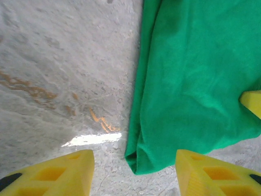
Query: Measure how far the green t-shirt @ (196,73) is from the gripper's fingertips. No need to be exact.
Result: I estimate 0.10 metres.
